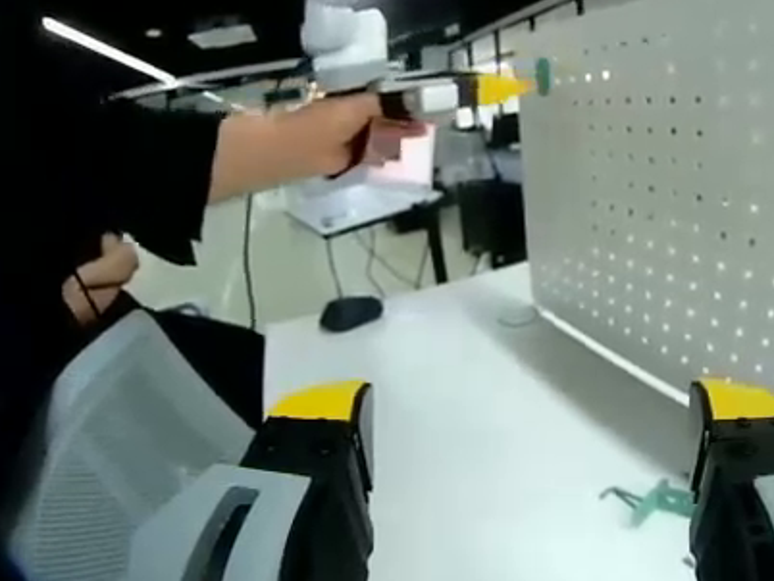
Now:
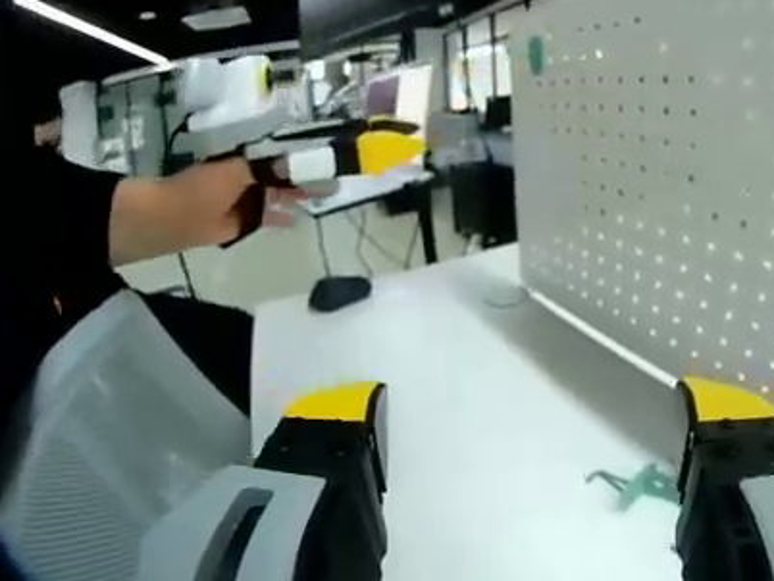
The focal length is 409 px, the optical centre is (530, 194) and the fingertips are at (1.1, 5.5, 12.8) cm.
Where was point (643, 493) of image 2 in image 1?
[656, 509]
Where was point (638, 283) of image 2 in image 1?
[648, 302]
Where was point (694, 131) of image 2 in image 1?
[701, 151]
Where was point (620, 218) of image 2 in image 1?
[630, 237]
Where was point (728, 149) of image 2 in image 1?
[736, 168]
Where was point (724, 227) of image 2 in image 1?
[733, 246]
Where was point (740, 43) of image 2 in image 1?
[746, 62]
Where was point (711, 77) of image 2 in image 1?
[718, 97]
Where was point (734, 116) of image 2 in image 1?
[741, 135]
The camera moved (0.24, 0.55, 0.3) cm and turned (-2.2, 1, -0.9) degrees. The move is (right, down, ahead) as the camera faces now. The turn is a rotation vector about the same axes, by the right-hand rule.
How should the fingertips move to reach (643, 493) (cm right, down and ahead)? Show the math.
Same point in image 1: (656, 509)
Lens distortion: too large to triangulate
Depth ≈ 22.9 cm
Right of the camera ≈ 8.2 cm
Down from the camera ≈ 21.8 cm
From the fingertips = (right, down, depth) − fingertips = (8.2, 21.8, 22.9) − (1.1, 5.5, 12.8) = (7.1, 16.3, 10.1) cm
Between the fingers? no
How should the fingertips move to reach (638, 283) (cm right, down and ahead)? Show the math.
Same point in image 1: (648, 302)
Lens distortion: small
With the camera's turn undone = (648, 302) rotated by (2.2, -1, 0.9) degrees = (638, 287)
Shift in y = 287 − 283 = 4 px, too small to triangulate
Depth ≈ 37.2 cm
Right of the camera ≈ 10.3 cm
Down from the camera ≈ 8.5 cm
From the fingertips = (right, down, depth) − fingertips = (10.3, 8.5, 37.2) − (1.1, 5.5, 12.8) = (9.2, 3.0, 24.4) cm
Between the fingers? no
